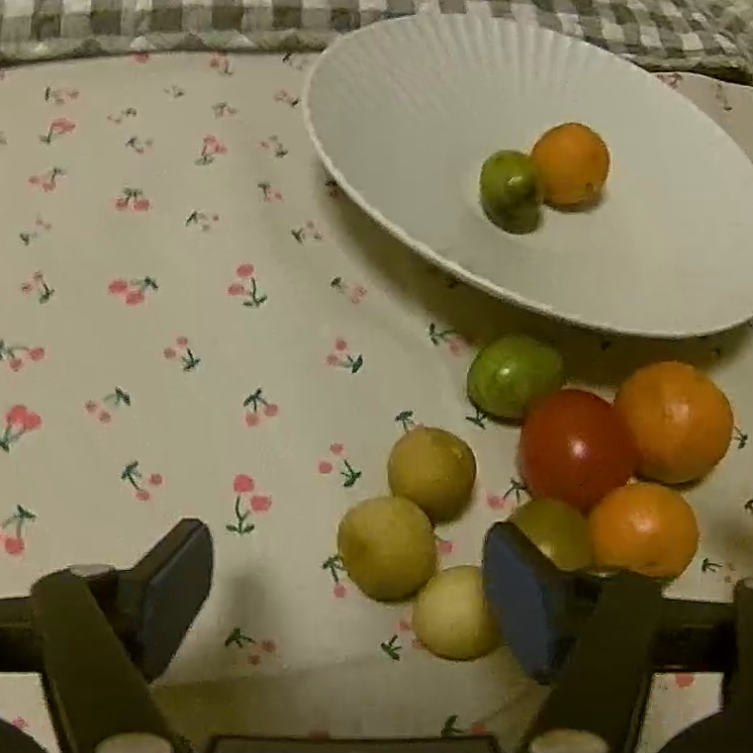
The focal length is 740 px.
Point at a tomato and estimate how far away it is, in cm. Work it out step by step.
Position in the image: (577, 448)
Edges: (539, 402), (606, 494)
Size in pixels = √((606 - 539)² + (494 - 402)²) = 114 px
Physical size ≈ 3.5 cm
Depth = focal length × physical size / size in pixels = 740 × 3.5 / 114 = 22.7 cm
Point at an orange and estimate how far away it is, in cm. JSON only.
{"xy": [571, 164], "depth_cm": 29.2}
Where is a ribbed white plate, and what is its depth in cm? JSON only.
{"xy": [657, 271], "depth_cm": 28.2}
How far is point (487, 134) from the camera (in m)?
0.329
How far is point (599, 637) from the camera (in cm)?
8.2
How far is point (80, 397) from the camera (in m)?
0.222
